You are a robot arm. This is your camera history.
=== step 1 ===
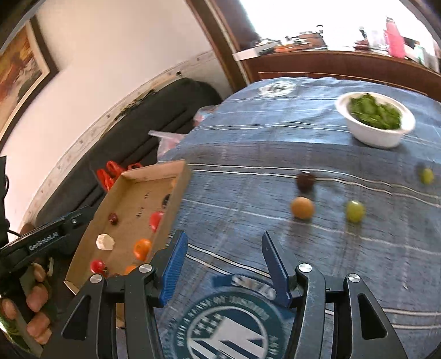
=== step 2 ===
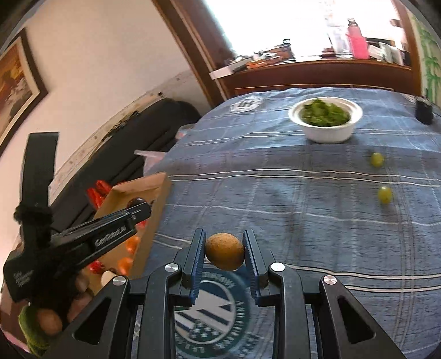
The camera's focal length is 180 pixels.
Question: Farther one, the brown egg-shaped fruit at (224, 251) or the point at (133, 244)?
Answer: The point at (133, 244).

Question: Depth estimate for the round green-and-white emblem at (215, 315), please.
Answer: About 6.2 in.

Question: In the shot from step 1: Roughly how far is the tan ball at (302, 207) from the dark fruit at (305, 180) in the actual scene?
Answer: About 1.6 in.

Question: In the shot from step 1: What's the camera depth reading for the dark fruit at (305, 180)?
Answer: About 8.0 in.

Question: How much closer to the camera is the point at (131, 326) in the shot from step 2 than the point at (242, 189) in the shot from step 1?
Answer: 8.5 in.

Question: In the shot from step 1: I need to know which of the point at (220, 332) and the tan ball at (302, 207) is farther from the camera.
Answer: The tan ball at (302, 207).

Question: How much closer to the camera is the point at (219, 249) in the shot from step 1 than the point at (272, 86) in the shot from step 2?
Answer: 24.5 in.

